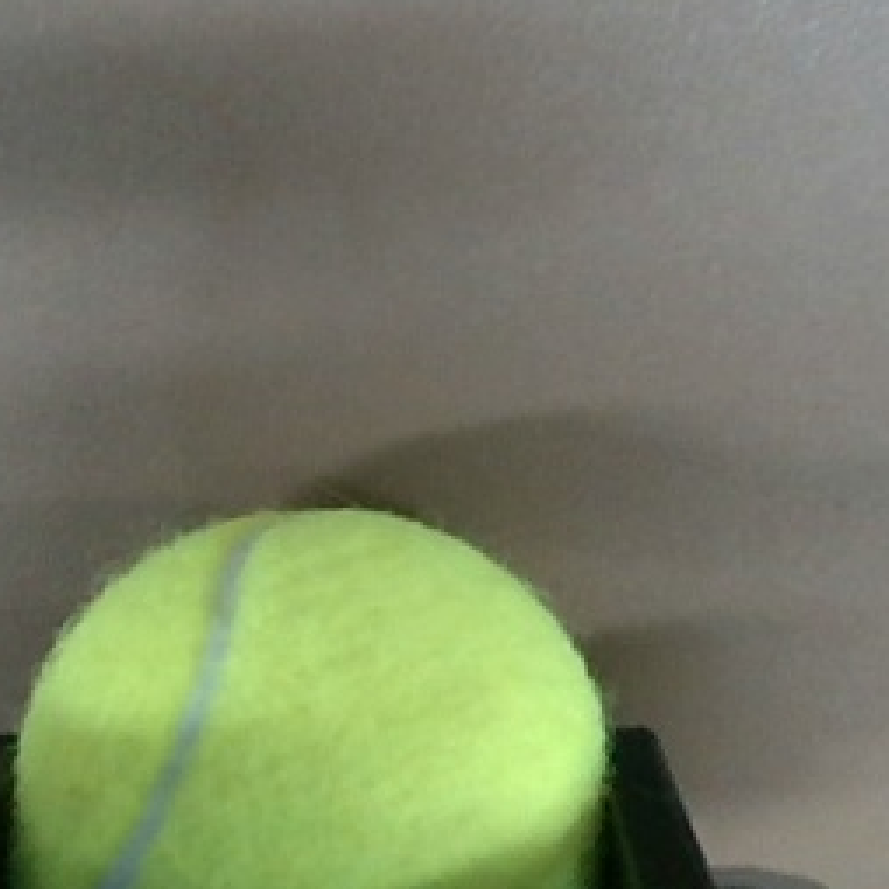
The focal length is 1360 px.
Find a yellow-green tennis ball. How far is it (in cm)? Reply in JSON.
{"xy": [316, 743], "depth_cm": 12.8}
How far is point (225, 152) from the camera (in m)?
0.167
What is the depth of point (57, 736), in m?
0.135
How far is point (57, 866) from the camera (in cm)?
13.0
